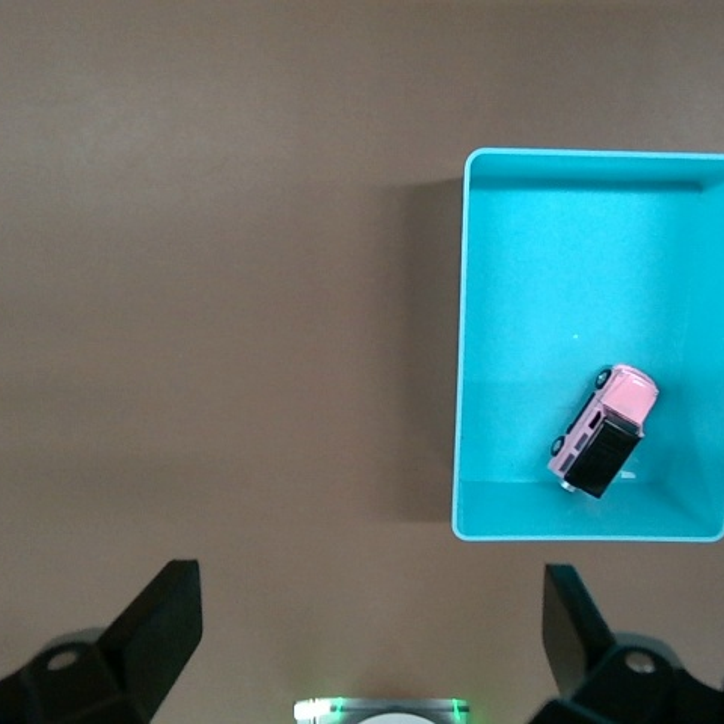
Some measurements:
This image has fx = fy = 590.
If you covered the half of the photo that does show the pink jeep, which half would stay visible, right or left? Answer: left
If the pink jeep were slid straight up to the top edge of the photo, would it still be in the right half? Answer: yes
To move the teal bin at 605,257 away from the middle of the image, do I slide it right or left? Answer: right
